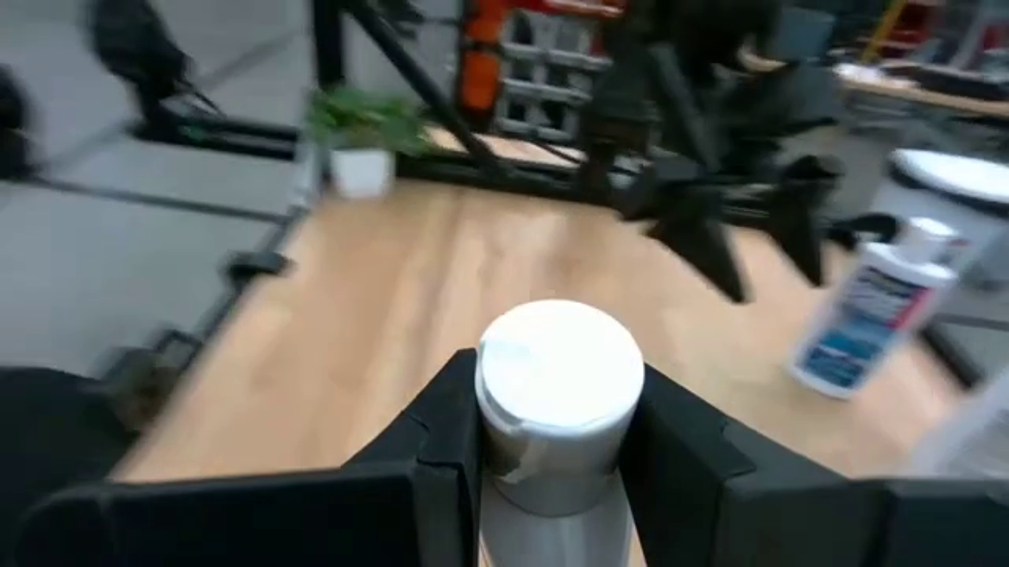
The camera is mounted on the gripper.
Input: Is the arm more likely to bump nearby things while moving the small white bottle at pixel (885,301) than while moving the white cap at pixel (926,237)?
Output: Yes
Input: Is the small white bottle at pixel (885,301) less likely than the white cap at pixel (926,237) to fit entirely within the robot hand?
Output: Yes
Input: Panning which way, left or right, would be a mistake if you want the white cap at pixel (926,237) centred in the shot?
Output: Left
